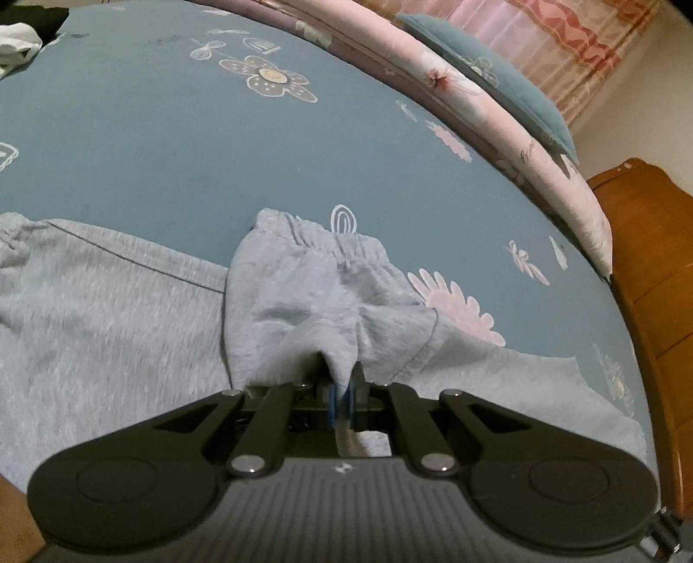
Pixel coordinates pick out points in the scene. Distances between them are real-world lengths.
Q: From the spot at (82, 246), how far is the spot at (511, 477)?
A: It comes to 23.6 centimeters.
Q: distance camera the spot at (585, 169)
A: I'd say 163.5 centimeters.
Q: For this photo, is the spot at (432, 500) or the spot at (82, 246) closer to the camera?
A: The spot at (432, 500) is the nearer one.
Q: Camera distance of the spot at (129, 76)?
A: Somewhere near 26.9 centimeters.
